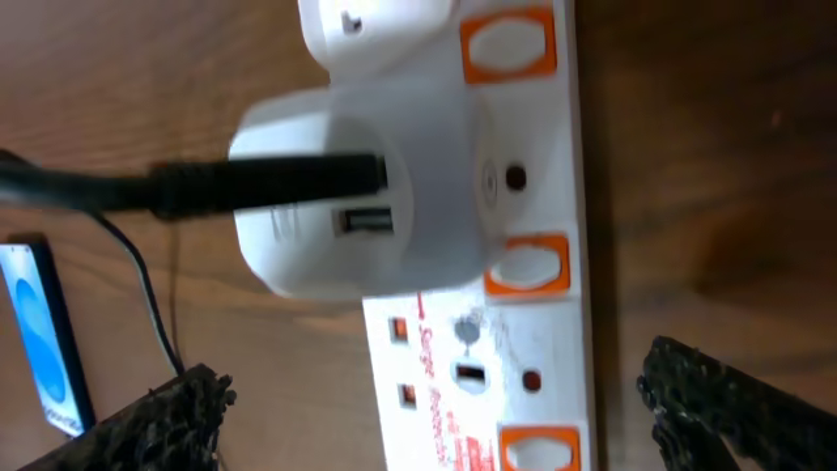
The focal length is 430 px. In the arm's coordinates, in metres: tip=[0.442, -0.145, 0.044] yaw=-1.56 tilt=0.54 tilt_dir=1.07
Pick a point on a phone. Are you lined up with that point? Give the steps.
Phone: at (30, 274)
Spot straight below the gripper: (461, 342)
Offset right in the picture ≈ -0.341 m
Offset up in the picture ≈ -0.031 m, ignoring height (the point only appears above the landing spot because of the viewpoint)
Picture right, in the arm's axes = (cos(yaw), sin(yaw)) = (cos(-1.56), sin(-1.56)) = (0.011, -1.000)
Picture up, in the arm's axes = (-sin(yaw), cos(yaw)) = (1.000, 0.011)
Move = offset right × picture right + offset up × picture up = -0.341 × (0.011, -1.000) + (-0.031) × (1.000, 0.011) = (-0.035, 0.341) m
Target = tip + move = (0.442, -0.145) + (-0.035, 0.341) = (0.407, 0.196) m
Length of the move = √((-0.035)² + 0.341²) = 0.343 m
Lined up (within 0.02 m)? 0.343 ≥ 0.02, so no
